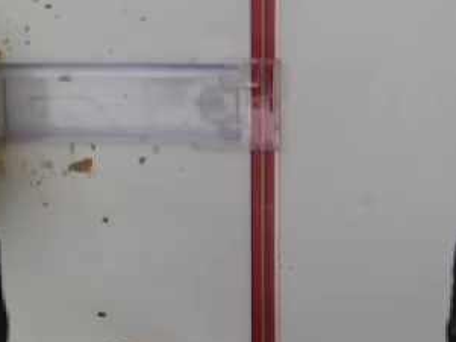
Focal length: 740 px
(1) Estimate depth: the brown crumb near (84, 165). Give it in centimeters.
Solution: 31.4 cm
